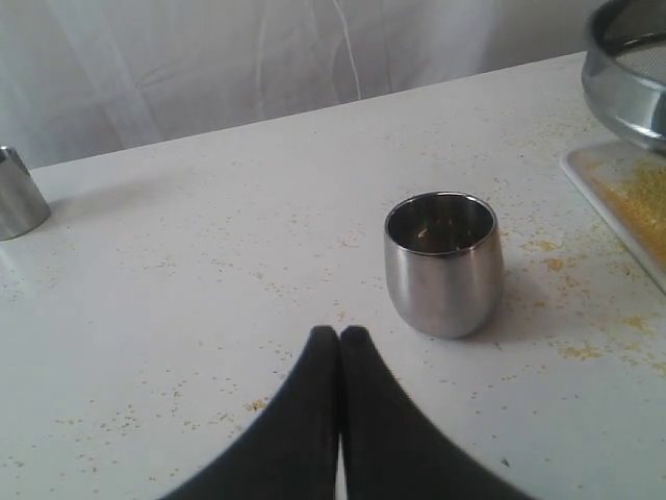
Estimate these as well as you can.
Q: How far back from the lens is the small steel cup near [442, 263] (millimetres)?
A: The depth is 282 millimetres.
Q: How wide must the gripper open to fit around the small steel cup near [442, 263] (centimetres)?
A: 6.9 centimetres
